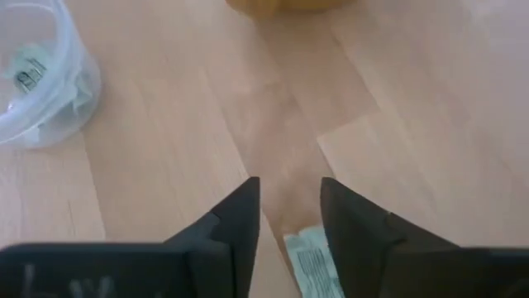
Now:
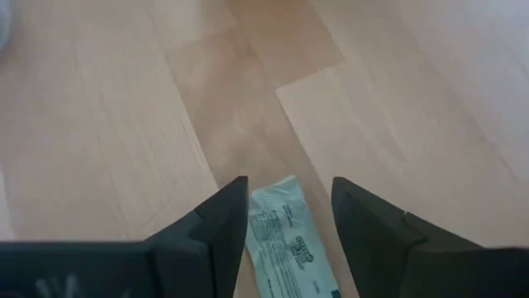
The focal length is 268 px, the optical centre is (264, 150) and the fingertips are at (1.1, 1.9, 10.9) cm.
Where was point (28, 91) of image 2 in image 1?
[116, 139]
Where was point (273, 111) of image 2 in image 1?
[315, 157]
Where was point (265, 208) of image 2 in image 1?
[311, 246]
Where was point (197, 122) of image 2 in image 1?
[249, 167]
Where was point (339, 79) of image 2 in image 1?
[373, 125]
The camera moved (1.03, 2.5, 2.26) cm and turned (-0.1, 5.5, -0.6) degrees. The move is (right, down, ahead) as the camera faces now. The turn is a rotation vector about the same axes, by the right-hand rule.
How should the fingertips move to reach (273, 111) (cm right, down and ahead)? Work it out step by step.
In image 1: (315, 157)
Lens distortion: small
Corrected for the turn = (315, 157) rotated by (0.1, -5.5, 0.6) degrees = (289, 157)
Shift in y = 157 - 111 = 46 px
Pixels from centre = 157 - 150 = 7 px
Depth = (focal length * move down - pixels from centre * move ahead) / shift = (268 * 2.5 - 7 * 2.26) / 46 = (670 - 15.82) / 46 = 654.18 / 46 = 14.2 cm
Right of the camera = (x - centre x) * depth / focal length = (273 - 264) * 14.2 / 268 = 0.5 cm
Down from the camera = (y - centre y) * depth / focal length = (111 - 150) * 14.2 / 268 = -2.1 cm
Offset = (right, down, depth) - fingertips = (0.5, -2.1, 14.2) - (1.1, 1.9, 10.9) = (-0.6, -4.0, 3.3) cm
Between the fingers? no
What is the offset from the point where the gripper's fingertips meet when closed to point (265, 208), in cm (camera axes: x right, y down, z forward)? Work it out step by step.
In image 1: (311, 246)
Lens distortion: small
Corrected for the turn = (311, 246) rotated by (0.1, -5.5, 0.6) degrees = (284, 245)
Shift in y = 245 - 208 = 37 px
Pixels from centre = 245 - 150 = 95 px
Depth = (focal length * move down - pixels from centre * move ahead) / shift = (268 * 2.5 - 95 * 2.26) / 37 = (670 - 214.7) / 37 = 455.3 / 37 = 12.3 cm
Right of the camera = (x - centre x) * depth / focal length = (265 - 264) * 12.3 / 268 = 0.0 cm
Down from the camera = (y - centre y) * depth / focal length = (208 - 150) * 12.3 / 268 = 2.7 cm
Offset = (right, down, depth) - fingertips = (0.0, 2.7, 12.3) - (1.1, 1.9, 10.9) = (-1.1, 0.8, 1.4) cm
Between the fingers? maybe
